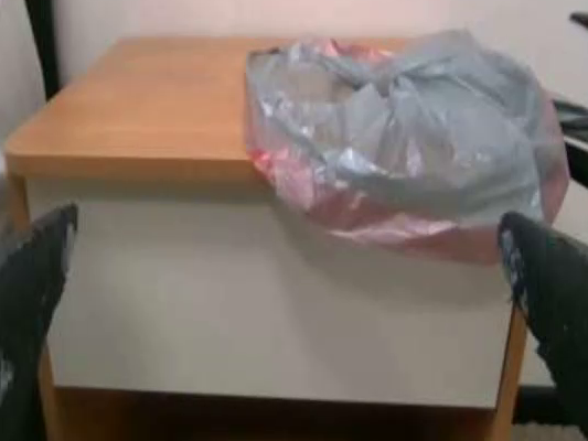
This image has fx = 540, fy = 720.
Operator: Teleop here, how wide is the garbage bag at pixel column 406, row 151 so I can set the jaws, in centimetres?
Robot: 13.5
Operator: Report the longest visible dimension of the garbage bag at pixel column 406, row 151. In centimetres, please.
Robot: 20.0
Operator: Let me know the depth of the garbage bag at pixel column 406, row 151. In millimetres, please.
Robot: 303
